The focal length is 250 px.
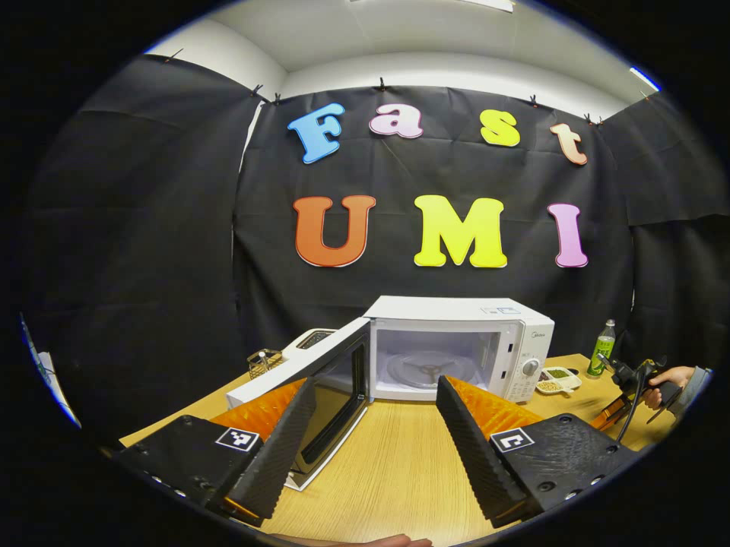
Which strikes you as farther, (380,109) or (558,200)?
(380,109)

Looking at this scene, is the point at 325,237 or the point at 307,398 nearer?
the point at 307,398

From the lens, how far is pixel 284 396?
118mm

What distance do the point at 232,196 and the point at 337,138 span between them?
0.499 m

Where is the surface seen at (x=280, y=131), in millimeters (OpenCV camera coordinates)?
(-400, -732, 881)

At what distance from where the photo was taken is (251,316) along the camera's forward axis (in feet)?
2.891

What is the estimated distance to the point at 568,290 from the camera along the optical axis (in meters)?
0.675

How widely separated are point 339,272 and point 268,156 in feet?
2.129

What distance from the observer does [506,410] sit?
0.086m

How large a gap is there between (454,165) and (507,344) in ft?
2.434

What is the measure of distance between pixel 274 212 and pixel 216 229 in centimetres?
24.2

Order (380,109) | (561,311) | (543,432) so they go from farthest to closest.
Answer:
1. (380,109)
2. (561,311)
3. (543,432)

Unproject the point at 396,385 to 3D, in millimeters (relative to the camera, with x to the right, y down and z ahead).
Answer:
(65, 277, 475)

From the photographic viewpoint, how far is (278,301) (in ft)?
2.849

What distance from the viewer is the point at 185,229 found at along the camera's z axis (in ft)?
2.166

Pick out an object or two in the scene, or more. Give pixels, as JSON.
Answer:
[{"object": "white microwave", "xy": [459, 346]}, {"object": "small wire basket", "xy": [264, 357]}, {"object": "toaster", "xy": [311, 339]}]

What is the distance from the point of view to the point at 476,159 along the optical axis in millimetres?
772

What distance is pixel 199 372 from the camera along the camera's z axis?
67.7cm
